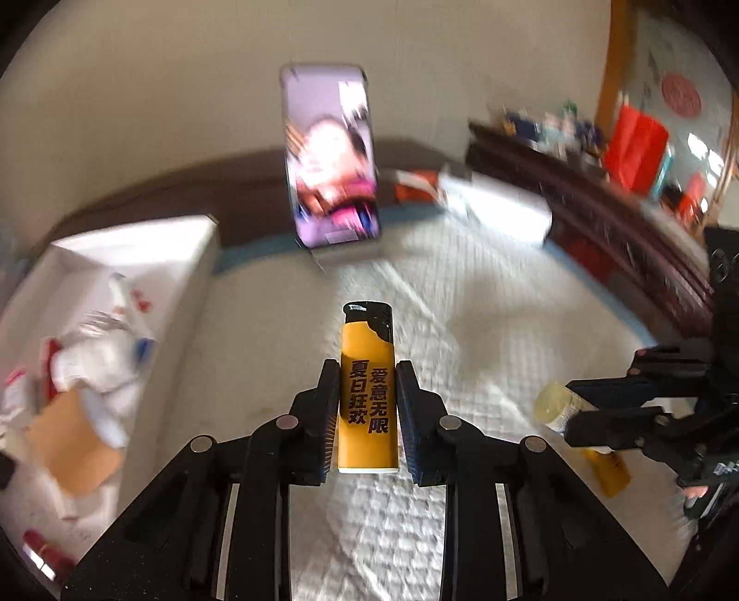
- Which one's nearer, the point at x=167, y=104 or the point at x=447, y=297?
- the point at x=447, y=297
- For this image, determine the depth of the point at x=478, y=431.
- 7.4 cm
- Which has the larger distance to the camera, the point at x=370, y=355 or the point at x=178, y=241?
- the point at x=178, y=241
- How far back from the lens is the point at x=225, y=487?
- 6.3 cm
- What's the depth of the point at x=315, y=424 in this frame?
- 7.9 cm
